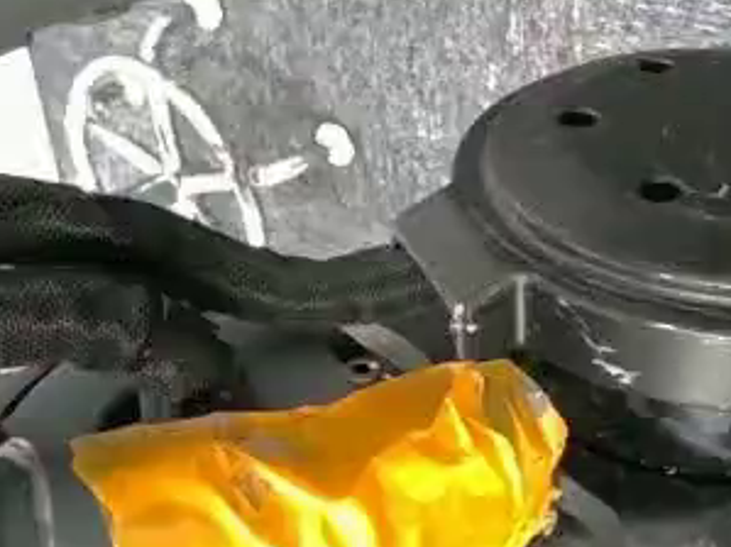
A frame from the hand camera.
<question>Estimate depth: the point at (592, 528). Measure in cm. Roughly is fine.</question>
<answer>18 cm</answer>
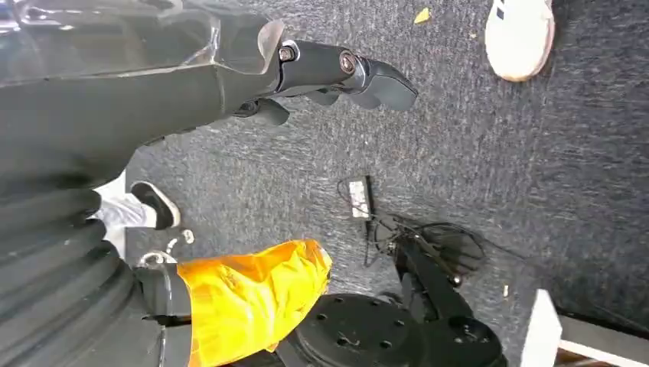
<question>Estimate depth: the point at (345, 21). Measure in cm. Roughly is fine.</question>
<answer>78 cm</answer>
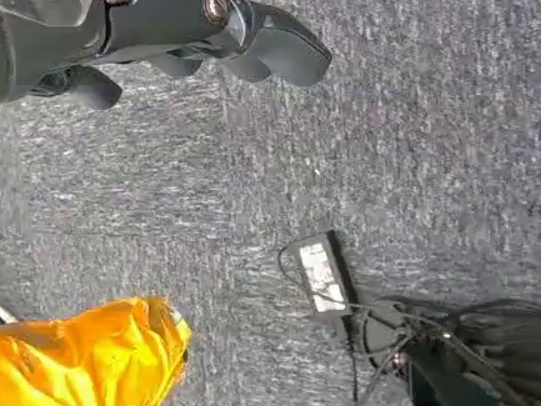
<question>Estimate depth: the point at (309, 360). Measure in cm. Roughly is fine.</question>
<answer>76 cm</answer>
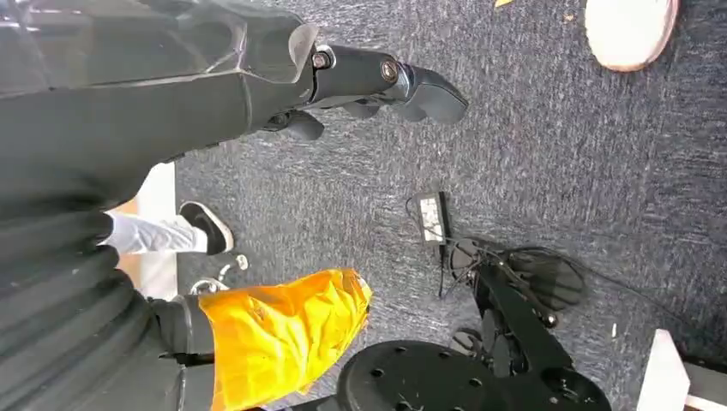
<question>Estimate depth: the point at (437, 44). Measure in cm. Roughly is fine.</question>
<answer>72 cm</answer>
